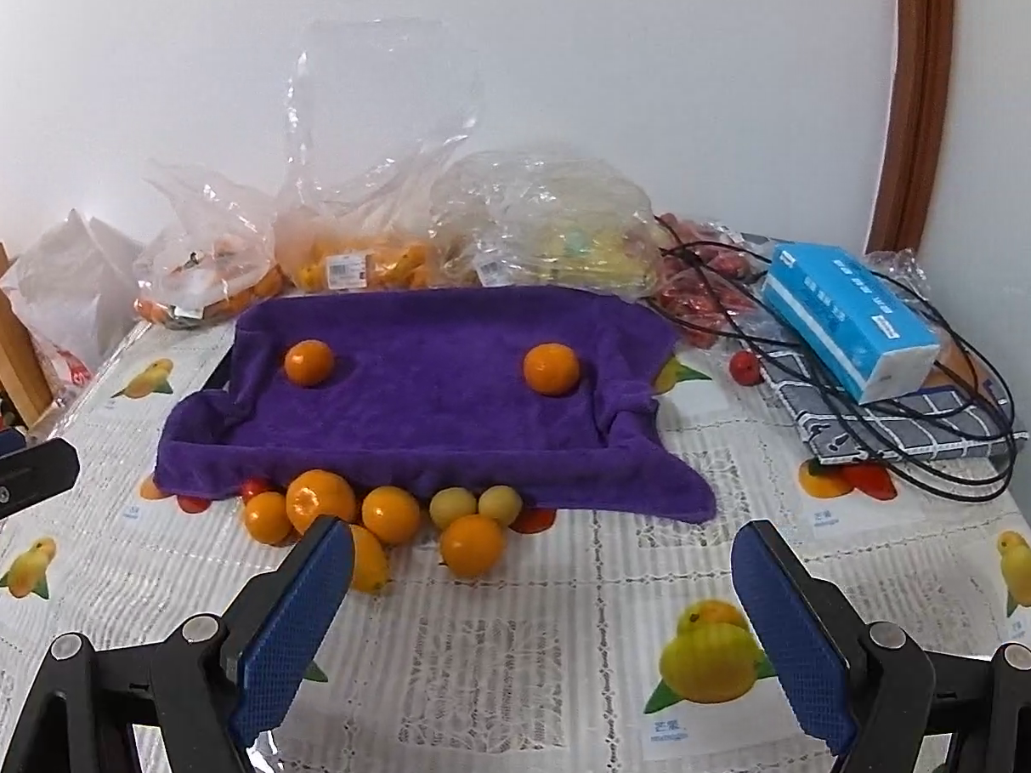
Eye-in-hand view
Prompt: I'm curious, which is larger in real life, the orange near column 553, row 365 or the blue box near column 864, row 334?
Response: blue box

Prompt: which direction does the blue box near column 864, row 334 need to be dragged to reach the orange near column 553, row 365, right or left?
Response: left

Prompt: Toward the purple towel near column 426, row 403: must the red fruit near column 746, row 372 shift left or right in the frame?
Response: left

